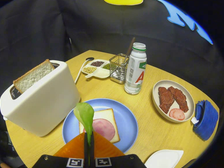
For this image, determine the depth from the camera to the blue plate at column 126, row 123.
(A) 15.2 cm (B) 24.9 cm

B

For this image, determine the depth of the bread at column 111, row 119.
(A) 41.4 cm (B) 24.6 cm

B

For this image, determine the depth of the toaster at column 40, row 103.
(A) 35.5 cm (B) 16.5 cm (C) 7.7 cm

B

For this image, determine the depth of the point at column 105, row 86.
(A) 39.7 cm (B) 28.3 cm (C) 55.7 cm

A

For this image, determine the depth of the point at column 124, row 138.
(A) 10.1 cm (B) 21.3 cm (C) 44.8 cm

B

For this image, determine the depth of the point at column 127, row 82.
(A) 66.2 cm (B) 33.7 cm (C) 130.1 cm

B

